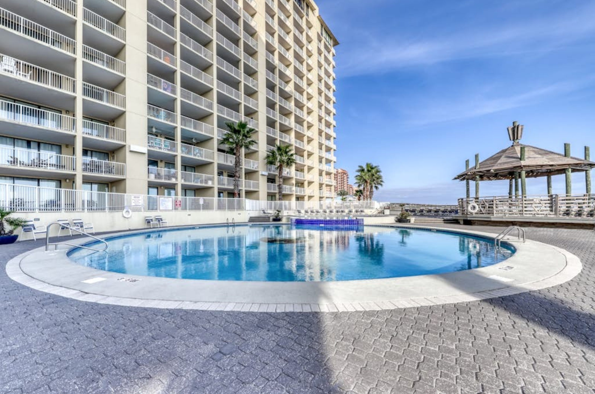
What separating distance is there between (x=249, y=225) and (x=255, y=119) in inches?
541

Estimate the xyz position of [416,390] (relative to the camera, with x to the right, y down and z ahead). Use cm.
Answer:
(91, 148, 185)

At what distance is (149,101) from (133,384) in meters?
23.8

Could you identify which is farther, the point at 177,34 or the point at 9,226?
the point at 177,34

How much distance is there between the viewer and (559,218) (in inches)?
567

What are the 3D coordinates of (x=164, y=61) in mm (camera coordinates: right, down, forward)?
(-10792, -10989, 19703)

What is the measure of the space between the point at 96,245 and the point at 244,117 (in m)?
20.1

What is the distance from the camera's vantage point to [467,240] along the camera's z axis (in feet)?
39.6

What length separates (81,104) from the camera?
15625 millimetres

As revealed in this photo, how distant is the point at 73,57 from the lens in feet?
49.7

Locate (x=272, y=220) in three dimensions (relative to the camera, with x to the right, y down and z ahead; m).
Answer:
(-2.56, 2.41, 24.41)

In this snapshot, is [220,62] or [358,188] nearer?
[220,62]

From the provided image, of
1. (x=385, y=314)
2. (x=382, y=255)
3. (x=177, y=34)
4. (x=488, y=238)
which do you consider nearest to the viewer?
(x=385, y=314)

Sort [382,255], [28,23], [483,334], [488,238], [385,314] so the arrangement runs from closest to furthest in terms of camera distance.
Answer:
1. [483,334]
2. [385,314]
3. [382,255]
4. [488,238]
5. [28,23]

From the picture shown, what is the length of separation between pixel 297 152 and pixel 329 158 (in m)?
8.77

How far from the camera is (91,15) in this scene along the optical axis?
54.0 ft

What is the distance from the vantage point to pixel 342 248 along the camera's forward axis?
10547 mm

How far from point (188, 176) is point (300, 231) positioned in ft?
38.0

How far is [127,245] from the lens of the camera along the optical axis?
36.1 ft

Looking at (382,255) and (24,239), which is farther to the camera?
(24,239)

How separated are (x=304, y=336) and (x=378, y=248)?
28.6 feet

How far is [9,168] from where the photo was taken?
13.0 metres

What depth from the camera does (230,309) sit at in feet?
11.2
